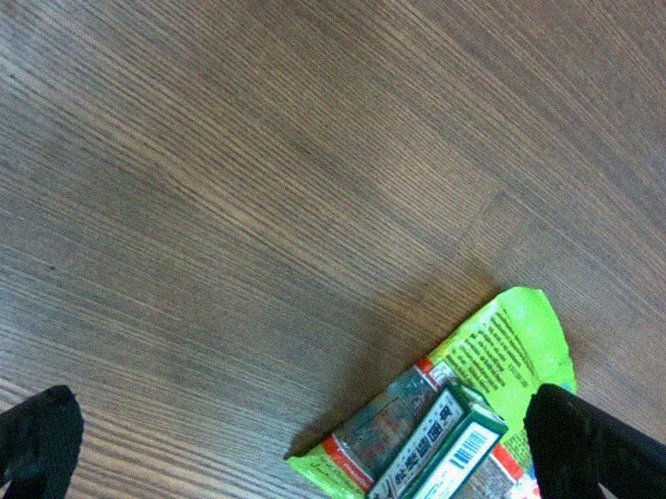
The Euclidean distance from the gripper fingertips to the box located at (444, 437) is one hundred seventy-two millimetres.
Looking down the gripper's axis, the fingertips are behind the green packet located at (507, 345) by one hundred forty-seven millimetres.
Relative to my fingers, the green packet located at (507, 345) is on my right.
